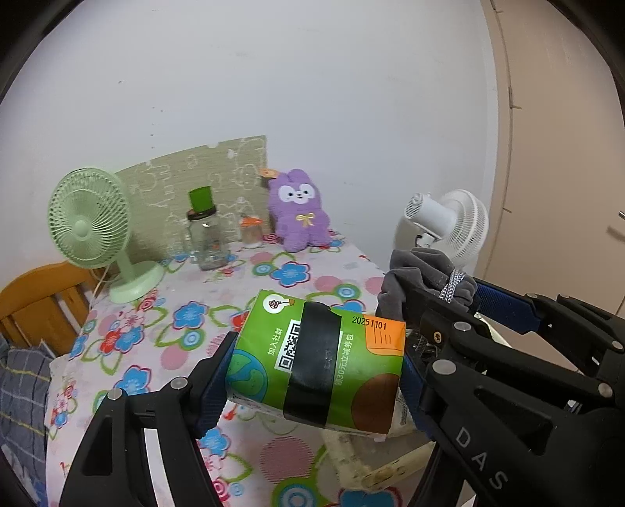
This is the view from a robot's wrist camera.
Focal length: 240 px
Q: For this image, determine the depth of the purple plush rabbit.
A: 56.6cm.
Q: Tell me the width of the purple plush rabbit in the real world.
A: 12.2cm.
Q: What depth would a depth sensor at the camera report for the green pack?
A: 9.1cm.
